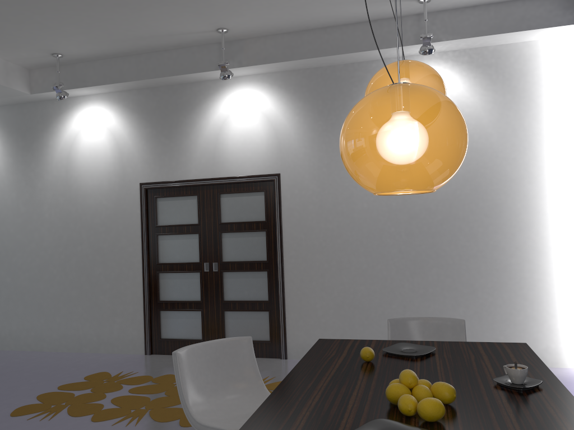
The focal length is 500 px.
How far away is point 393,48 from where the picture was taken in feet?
16.3

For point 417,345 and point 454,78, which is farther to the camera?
point 454,78

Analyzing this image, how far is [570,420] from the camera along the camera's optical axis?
5.28 ft

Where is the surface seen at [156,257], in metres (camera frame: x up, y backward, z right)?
(-0.51, -5.94, -1.56)

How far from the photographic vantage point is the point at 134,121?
603 cm

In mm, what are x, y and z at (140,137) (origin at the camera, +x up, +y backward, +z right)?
(938, -6004, -1764)

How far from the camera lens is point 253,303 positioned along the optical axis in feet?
18.4

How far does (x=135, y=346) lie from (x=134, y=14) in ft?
12.2

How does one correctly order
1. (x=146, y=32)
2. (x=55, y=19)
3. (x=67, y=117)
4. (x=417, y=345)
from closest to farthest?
(x=417, y=345)
(x=55, y=19)
(x=146, y=32)
(x=67, y=117)

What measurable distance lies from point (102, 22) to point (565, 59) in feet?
14.7

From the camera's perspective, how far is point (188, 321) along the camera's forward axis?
19.2 ft

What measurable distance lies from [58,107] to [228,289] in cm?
321

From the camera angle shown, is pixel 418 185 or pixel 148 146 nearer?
pixel 418 185

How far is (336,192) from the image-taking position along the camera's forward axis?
5374mm

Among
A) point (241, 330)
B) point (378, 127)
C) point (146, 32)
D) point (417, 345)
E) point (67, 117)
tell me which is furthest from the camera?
point (67, 117)

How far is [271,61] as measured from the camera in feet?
17.3

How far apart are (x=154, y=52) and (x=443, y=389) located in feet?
16.5

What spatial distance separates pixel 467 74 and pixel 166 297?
416cm

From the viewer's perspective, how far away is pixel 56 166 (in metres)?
6.31

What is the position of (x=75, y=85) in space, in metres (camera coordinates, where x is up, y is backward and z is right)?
(1.54, -5.90, -2.51)

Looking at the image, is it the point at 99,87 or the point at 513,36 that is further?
the point at 99,87

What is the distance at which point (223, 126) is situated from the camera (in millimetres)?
5727

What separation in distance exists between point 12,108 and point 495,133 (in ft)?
19.4
